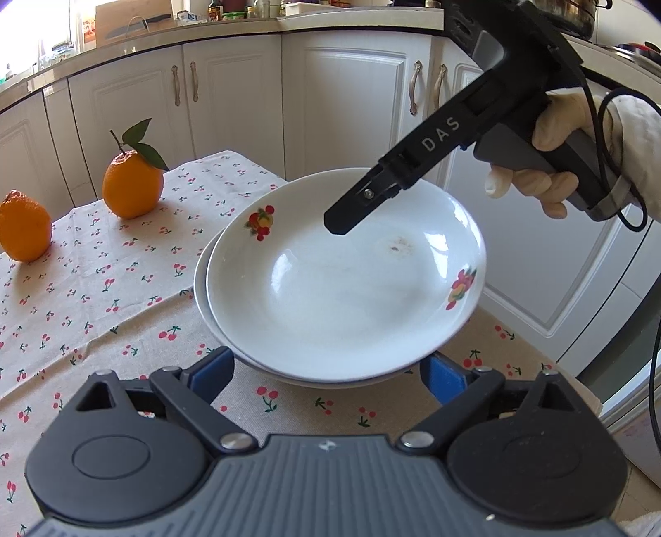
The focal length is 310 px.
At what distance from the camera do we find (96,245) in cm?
28.4

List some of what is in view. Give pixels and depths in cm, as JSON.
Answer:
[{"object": "top plate", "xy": [343, 289], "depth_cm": 18.4}]

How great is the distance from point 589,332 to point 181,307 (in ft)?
2.720

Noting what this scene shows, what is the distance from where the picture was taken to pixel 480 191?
0.655m

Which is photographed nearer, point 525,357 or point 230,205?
point 525,357

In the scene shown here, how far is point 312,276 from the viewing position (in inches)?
7.54

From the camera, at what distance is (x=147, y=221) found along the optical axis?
31.9 centimetres

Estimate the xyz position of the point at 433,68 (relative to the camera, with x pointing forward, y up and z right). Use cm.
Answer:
(56.9, 49.2, 24.8)

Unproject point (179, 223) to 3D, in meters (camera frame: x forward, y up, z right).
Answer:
(0.317, 0.062, -0.168)

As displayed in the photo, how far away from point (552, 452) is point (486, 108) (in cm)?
13.9

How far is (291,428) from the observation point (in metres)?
0.161

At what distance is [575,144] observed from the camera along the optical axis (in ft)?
0.439

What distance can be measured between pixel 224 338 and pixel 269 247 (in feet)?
0.274

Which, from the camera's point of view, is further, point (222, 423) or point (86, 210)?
point (86, 210)

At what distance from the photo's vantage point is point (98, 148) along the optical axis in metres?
0.706

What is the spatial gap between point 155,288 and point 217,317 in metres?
0.132

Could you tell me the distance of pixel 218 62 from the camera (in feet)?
2.625

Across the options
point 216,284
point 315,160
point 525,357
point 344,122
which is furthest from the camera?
point 315,160
